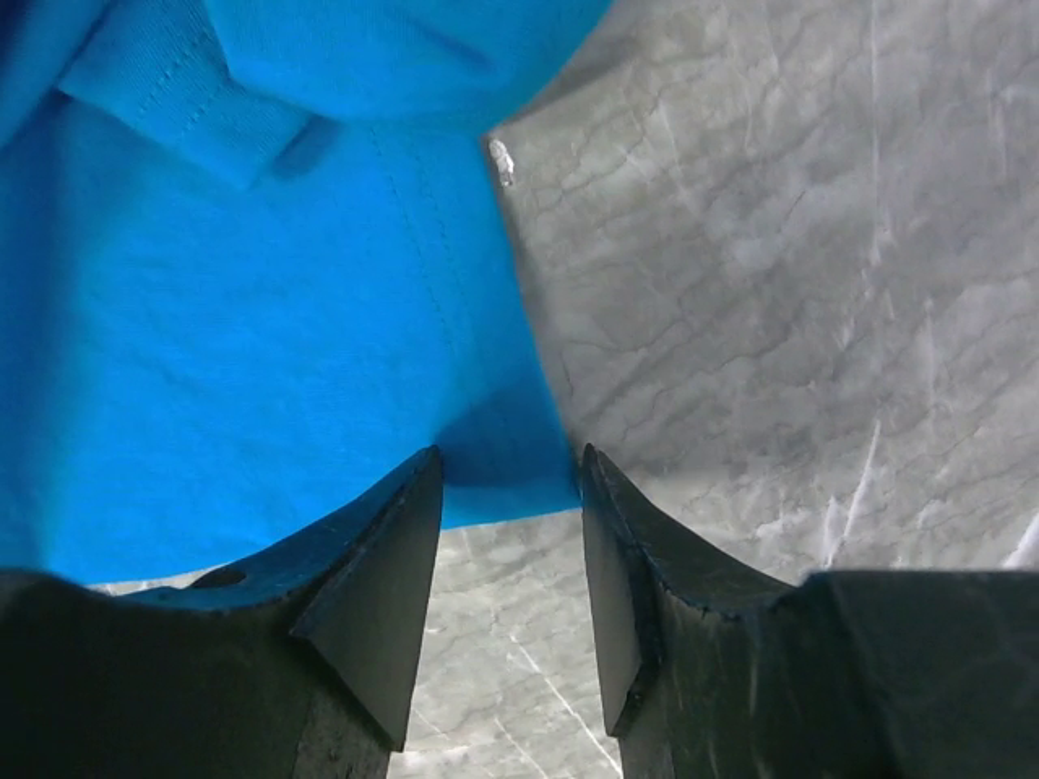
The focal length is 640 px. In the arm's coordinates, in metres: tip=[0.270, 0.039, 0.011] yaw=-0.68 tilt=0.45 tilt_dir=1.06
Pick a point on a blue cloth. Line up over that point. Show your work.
Blue cloth: pixel (262, 304)
Going straight down, the gripper lands at: (510, 460)
Offset right in the image ≈ -0.054 m
Offset up in the image ≈ 0.038 m
Image right, in the arm's axes = (cos(yaw), sin(yaw)) = (cos(-0.68), sin(-0.68)) = (0.778, -0.629)
Image up, in the arm's axes = (-sin(yaw), cos(yaw)) = (0.629, 0.778)
Move = offset right × image right + offset up × image up = -0.054 × (0.778, -0.629) + 0.038 × (0.629, 0.778) = (-0.018, 0.064) m
Goal = tip + move = (0.270, 0.039) + (-0.018, 0.064) = (0.252, 0.103) m
Distance to move = √((-0.018)² + 0.064²) = 0.066 m
Already lined up (within 0.02 m)? 0.066 ≥ 0.02, so no
